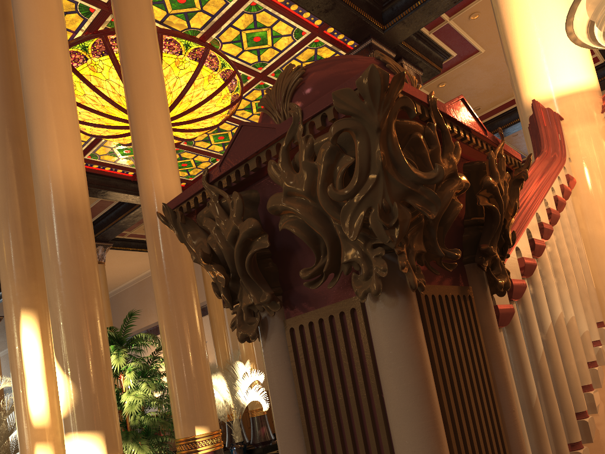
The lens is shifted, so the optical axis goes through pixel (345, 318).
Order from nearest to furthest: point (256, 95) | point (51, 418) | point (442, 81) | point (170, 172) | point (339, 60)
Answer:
point (339, 60) < point (51, 418) < point (170, 172) < point (256, 95) < point (442, 81)

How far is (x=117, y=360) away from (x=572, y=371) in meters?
3.78

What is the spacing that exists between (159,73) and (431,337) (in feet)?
15.4

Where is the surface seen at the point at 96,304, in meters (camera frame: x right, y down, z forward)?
(-1.74, -0.10, 3.61)

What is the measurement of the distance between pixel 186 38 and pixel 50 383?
5.22 meters

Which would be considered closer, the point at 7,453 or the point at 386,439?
the point at 386,439

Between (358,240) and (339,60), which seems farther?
(339,60)

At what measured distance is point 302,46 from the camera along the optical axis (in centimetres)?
771

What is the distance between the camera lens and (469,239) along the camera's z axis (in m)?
0.87

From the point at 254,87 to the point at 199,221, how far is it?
342 inches

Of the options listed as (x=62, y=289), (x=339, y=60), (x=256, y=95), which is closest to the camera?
(x=339, y=60)

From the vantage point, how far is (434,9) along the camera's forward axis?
7.15 meters

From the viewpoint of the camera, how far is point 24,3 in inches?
149

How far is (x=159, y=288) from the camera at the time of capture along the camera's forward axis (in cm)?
418

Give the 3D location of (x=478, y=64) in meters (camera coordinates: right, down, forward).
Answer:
(2.38, -4.59, 9.28)

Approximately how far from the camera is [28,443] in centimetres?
390

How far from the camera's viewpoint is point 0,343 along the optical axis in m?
24.9

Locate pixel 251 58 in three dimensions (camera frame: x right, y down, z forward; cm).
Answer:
(-145, -396, 783)

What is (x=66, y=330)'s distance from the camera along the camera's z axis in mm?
3475

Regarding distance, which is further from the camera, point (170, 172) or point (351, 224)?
point (170, 172)

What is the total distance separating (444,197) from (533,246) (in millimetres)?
944

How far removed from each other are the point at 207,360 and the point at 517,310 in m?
3.24

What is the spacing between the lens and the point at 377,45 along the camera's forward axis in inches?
298
